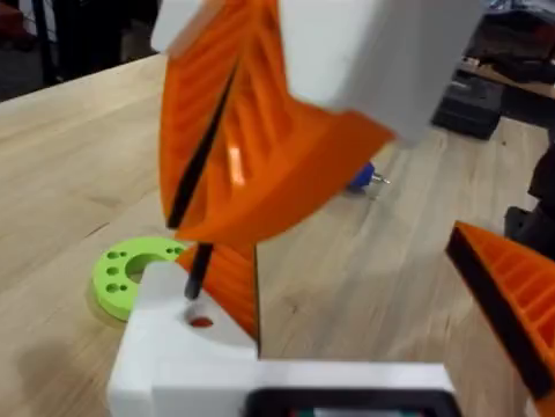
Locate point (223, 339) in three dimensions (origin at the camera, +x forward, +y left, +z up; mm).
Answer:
(92, 12, -29)

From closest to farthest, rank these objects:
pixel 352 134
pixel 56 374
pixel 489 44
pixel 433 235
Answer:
pixel 352 134 < pixel 56 374 < pixel 433 235 < pixel 489 44

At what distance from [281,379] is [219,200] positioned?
0.038 m

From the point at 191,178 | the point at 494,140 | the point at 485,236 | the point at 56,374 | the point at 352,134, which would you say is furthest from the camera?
the point at 494,140

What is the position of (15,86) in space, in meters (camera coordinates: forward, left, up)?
(2.477, 1.589, 0.740)

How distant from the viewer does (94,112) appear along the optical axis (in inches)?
24.57

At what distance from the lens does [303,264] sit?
422mm

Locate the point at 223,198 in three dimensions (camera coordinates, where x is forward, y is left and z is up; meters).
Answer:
(0.090, 0.012, 0.002)

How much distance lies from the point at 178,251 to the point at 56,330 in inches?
4.68

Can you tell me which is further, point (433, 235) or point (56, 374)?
point (433, 235)

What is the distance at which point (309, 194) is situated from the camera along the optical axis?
0.272 feet

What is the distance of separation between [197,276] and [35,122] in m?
0.576

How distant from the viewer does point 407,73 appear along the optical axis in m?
0.072

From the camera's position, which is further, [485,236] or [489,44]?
[489,44]

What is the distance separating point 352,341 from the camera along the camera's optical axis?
353mm

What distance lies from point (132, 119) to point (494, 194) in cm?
53.8

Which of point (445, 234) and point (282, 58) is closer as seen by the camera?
point (282, 58)

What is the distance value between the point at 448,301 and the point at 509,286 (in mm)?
321

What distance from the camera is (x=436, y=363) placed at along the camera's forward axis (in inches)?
13.76

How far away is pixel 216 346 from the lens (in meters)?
0.089

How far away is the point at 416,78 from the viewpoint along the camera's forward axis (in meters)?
0.074

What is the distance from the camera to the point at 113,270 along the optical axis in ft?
1.158

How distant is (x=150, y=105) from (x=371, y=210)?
1.298ft
